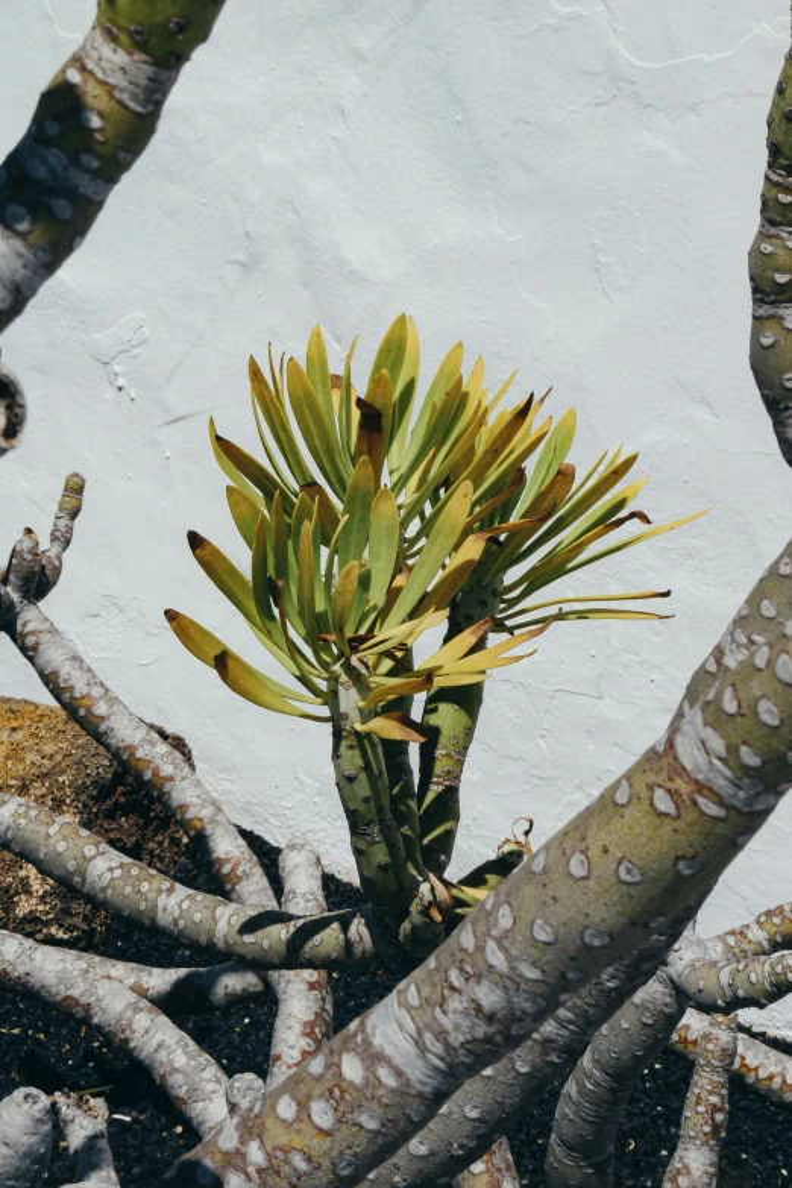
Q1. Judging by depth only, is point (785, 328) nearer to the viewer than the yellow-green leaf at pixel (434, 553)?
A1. No

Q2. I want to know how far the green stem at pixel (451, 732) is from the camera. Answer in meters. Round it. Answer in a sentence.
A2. The camera is 1.5 m from the green stem at pixel (451, 732).

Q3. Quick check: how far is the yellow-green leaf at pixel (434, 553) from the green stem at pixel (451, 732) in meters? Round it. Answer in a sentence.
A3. It's about 0.2 m.

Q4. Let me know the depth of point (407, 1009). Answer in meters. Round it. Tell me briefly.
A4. About 1.2 m.

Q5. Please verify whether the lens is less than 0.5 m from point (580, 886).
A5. No

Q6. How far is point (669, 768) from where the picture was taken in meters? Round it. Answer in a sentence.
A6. It's 1.1 m away.

